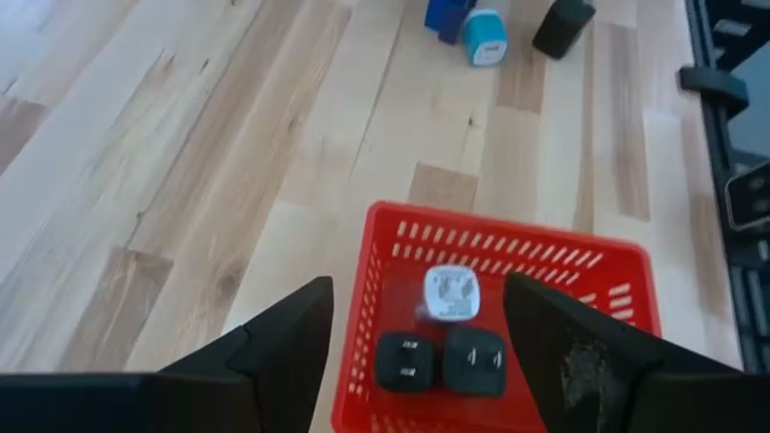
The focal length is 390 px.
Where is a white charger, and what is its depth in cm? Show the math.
Location: (449, 292)
Edge pixels: (451, 265), (451, 321)
Span in pixels = 321 - 265 = 56 px
Real span ≈ 3.1 cm
Depth = focal length · real span / span in pixels = 390 · 3.1 / 56 = 21.6 cm
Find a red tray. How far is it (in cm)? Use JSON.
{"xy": [602, 260], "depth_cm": 21.9}
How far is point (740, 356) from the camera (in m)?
0.248
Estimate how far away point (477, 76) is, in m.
0.329
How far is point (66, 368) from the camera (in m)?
0.210
